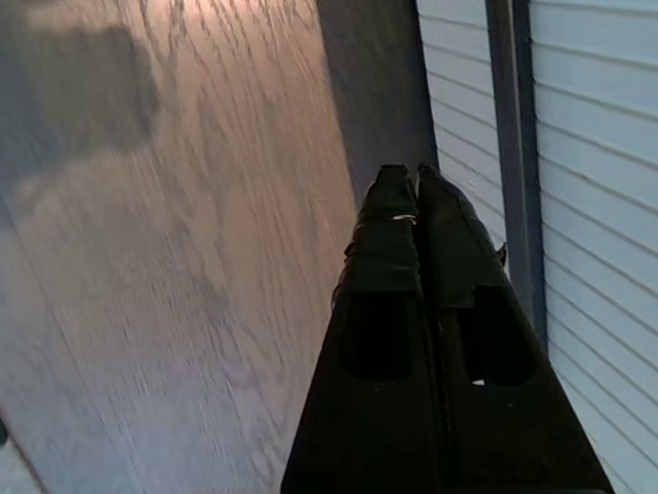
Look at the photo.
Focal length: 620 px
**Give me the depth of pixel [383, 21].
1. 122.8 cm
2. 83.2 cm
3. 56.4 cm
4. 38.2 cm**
3

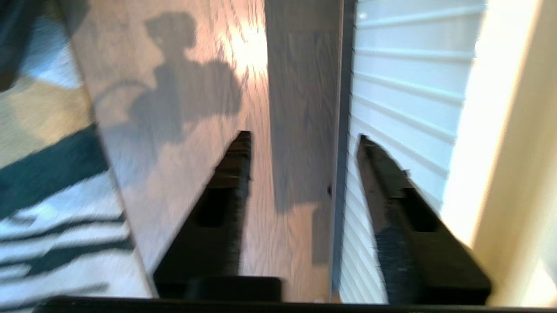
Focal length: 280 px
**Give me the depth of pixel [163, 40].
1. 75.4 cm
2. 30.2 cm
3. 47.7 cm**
3

